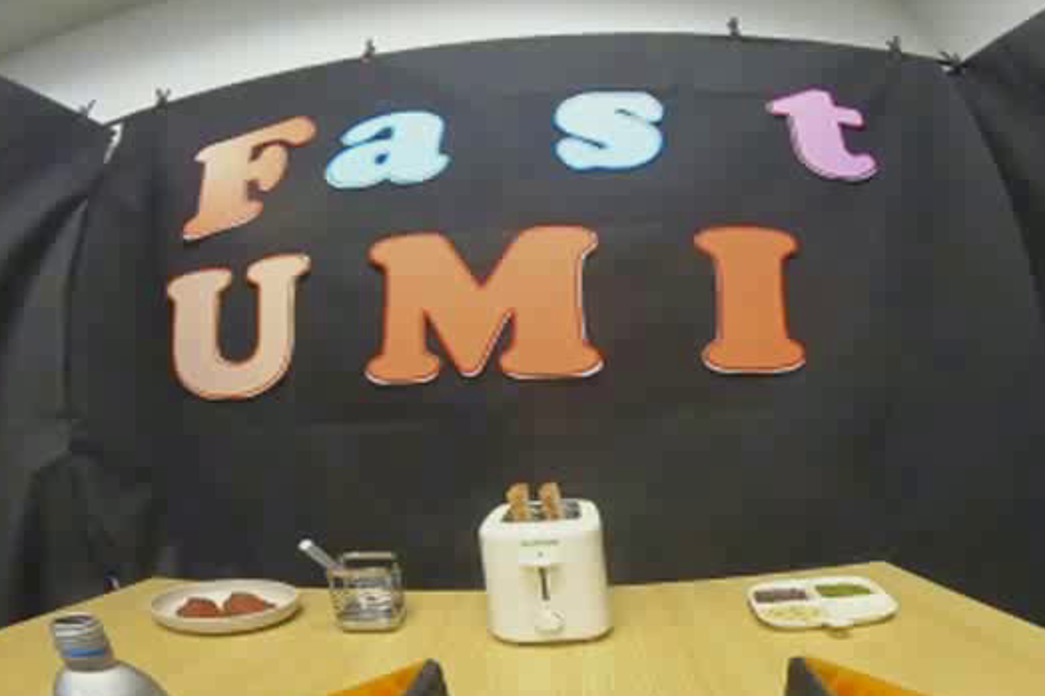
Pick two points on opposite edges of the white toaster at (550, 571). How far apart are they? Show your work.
True size ≈ 11.7 cm
Edge pixels: (486, 577), (603, 567)
Apparent size = √((603 − 486)² + (577 − 567)²) = 117 px
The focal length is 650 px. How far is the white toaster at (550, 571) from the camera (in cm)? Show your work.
Depth = focal length × true size / apparent size = 650 × 11.7 / 117 = 65.0 cm
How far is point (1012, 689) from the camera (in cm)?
40.2
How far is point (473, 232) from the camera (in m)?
0.902
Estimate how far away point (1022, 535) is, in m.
0.878
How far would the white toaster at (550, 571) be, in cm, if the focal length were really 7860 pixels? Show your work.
Depth = focal length × true size / apparent size = 7860 × 11.7 / 117 = 786.0 cm
